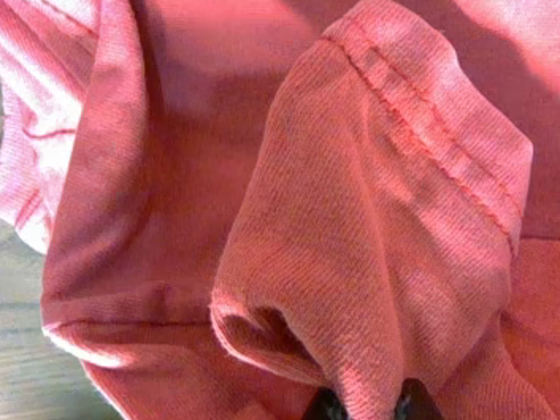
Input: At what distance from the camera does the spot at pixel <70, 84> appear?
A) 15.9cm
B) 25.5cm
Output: A
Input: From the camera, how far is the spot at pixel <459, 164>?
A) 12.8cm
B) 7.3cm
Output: A
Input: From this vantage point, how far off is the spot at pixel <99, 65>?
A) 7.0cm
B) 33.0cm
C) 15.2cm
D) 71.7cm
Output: C
